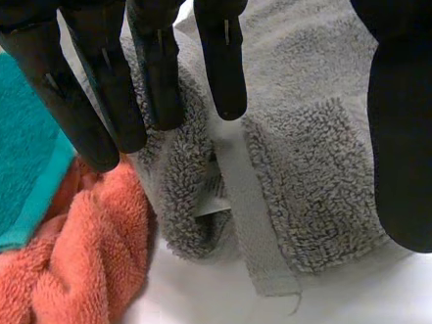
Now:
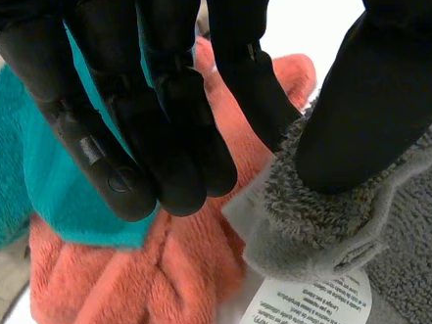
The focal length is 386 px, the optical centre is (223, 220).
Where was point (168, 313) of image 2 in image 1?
[53, 300]
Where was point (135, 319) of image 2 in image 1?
[17, 318]
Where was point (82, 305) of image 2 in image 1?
out of view
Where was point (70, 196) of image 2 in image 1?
out of view
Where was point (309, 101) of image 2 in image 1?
hidden
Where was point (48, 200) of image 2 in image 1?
out of view
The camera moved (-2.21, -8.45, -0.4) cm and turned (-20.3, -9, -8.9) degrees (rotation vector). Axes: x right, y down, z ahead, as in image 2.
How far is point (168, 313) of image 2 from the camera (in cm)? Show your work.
In image 1: (53, 300)
Lens distortion: small
Without the rotation = (53, 300) rotated by (20.3, 9, 8.9) degrees = (122, 140)
Disparity in y = 140 − 313 = -173 px
Pixels from centre = 140 − 220 = -80 px
Depth = (focal length × move down − pixels from centre × move ahead) ÷ disparity = (386 × (-8.45) − (-80) × (-0.4)) ÷ (-173) = (-3261.7 − 32) ÷ (-173) = -3293.7 ÷ (-173) = 19.0 cm
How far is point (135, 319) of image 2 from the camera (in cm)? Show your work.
In image 1: (17, 318)
Lens distortion: small
Without the rotation = (17, 318) rotated by (20.3, 9, 8.9) degrees = (90, 152)
Disparity in y = 152 − 319 = -167 px
Pixels from centre = 152 − 220 = -68 px
Depth = (focal length × move down − pixels from centre × move ahead) ÷ disparity = (386 × (-8.45) − (-68) × (-0.4)) ÷ (-167) = (-3261.7 − 27.2) ÷ (-167) = -3288.9 ÷ (-167) = 19.7 cm
